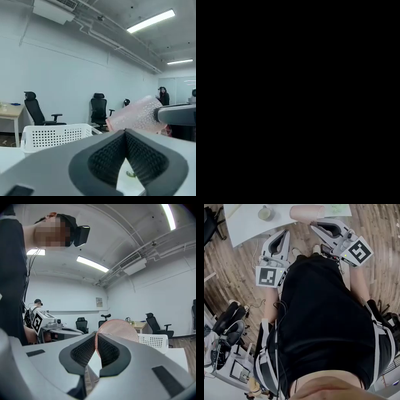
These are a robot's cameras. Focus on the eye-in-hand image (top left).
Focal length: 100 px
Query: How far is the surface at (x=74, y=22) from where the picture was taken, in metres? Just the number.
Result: 2.51
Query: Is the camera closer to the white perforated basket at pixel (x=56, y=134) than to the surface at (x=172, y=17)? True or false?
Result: true
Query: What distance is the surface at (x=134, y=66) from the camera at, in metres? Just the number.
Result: 4.15
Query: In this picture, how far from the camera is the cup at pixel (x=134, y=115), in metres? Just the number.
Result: 0.17
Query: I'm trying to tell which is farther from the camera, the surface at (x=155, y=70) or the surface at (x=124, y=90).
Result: surface at (x=155, y=70)
